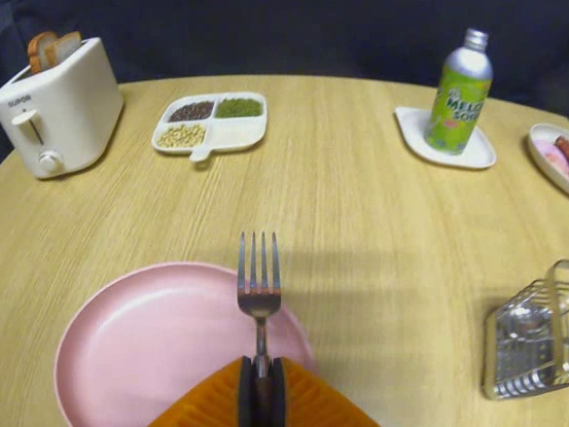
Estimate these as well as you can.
[INFO] depth order the point at [41, 205] vs the pink plate near [151, 346] - farther: The point at [41, 205]
[INFO] far object the point at [464, 392] vs the point at [433, 194]: The point at [433, 194]
[INFO] the point at [414, 371] camera range: 21.8 centimetres
[INFO] the point at [447, 14] camera distance: 47.8 centimetres
[INFO] the point at [37, 138] depth: 32.6 centimetres
